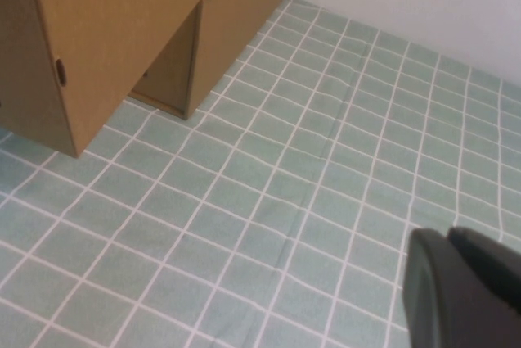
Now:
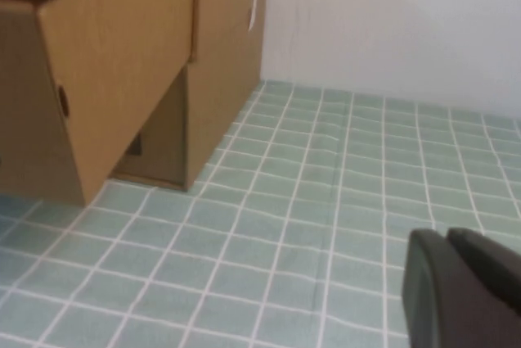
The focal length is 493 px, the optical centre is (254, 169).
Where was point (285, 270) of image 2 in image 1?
[261, 222]
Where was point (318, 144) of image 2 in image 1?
[327, 87]
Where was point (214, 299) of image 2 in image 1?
[190, 239]
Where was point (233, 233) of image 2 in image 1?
[221, 174]
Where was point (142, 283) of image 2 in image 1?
[129, 211]
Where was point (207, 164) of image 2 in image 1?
[212, 92]
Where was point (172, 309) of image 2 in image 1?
[151, 243]
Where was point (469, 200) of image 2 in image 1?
[456, 177]
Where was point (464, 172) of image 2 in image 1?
[461, 145]
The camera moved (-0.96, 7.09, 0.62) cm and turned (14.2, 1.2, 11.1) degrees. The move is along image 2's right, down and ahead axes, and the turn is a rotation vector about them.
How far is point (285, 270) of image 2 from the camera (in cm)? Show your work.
Match in image 1: (261, 222)
Lens distortion: small
Without the rotation = (261, 222) rotated by (-14.2, -1.2, -11.1) degrees = (274, 349)
Shift in y = 349 - 270 = 79 px
Pixels from centre = 349 - 169 = 180 px
Depth = (focal length * move down - pixels from centre * move ahead) / shift = (493 * 7.09 - 180 * 0.62) / 79 = (3495.37 - 111.6) / 79 = 3383.77 / 79 = 42.8 cm
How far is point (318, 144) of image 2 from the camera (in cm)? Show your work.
Match in image 1: (327, 87)
Lens distortion: small
Without the rotation = (327, 87) rotated by (-14.2, -1.2, -11.1) degrees = (310, 198)
Shift in y = 198 - 144 = 54 px
Pixels from centre = 198 - 169 = 29 px
Depth = (focal length * move down - pixels from centre * move ahead) / shift = (493 * 7.09 - 29 * 0.62) / 54 = (3495.37 - 17.98) / 54 = 3477.39 / 54 = 64.4 cm
